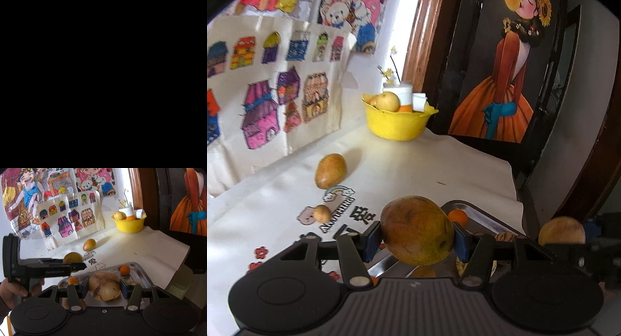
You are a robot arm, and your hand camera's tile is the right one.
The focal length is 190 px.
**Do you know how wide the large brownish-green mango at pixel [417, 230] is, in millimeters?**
48

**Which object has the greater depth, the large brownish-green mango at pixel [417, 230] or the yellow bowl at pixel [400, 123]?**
yellow bowl

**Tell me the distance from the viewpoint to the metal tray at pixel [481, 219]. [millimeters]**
326

